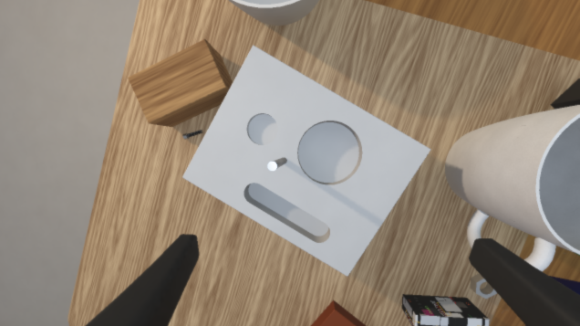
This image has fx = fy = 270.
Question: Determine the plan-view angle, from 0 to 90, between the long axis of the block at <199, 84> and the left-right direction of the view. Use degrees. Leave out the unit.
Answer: 23

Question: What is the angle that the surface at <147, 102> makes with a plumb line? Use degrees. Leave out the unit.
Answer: 90

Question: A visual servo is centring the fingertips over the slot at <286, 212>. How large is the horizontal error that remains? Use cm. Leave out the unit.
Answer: 3

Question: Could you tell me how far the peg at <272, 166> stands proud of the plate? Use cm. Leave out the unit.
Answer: 7

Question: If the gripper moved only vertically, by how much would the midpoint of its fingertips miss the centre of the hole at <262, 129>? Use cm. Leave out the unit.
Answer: 7

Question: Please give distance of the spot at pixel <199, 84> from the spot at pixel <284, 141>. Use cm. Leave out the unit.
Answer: 9

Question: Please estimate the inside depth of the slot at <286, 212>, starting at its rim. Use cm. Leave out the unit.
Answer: 2

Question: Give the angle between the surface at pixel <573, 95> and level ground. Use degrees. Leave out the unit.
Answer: 90

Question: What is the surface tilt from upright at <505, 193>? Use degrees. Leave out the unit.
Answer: 1

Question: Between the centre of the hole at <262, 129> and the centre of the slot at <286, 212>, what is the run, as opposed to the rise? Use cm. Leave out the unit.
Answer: 7

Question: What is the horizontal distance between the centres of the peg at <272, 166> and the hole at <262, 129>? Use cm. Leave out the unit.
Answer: 3

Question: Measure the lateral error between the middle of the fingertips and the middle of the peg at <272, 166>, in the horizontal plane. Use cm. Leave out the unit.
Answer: 4

